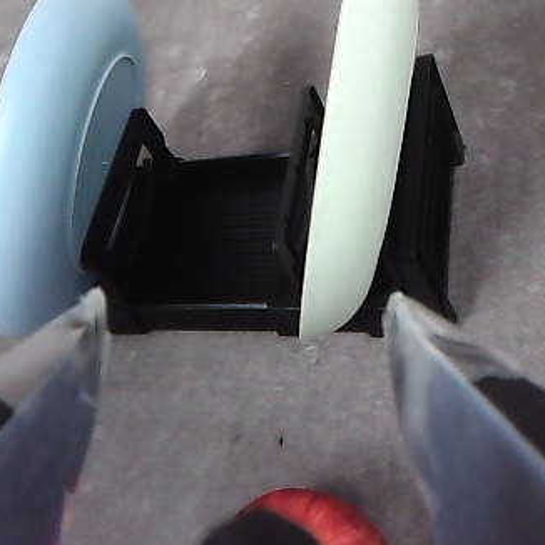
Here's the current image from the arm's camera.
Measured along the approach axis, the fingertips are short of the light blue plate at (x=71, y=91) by 0.213 metres.
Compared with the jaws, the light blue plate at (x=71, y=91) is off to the left.
